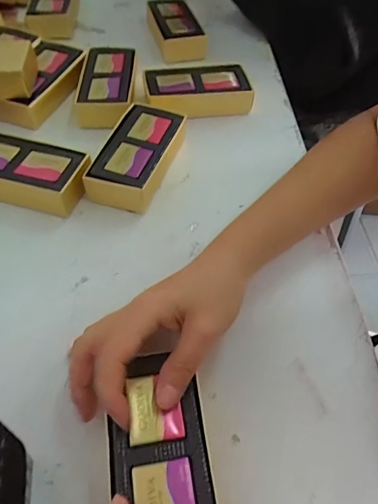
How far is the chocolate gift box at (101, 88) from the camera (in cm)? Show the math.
Edges: (103, 47), (103, 129)
Actual span ≈ 9.3 cm
Apparent span = 129 - 47 = 82 px
Focal length ≈ 430 px
Depth = focal length * actual span / apparent span = 430 * 9.3 / 82 = 48.8 cm
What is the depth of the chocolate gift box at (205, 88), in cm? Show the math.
Edges: (145, 95), (253, 89)
Actual span ≈ 12.2 cm
Apparent span = sqrt((253 - 145)^2 + (95 - 89)^2) = 108 px
Depth = focal length * actual span / apparent span = 430 * 12.2 / 108 = 48.6 cm
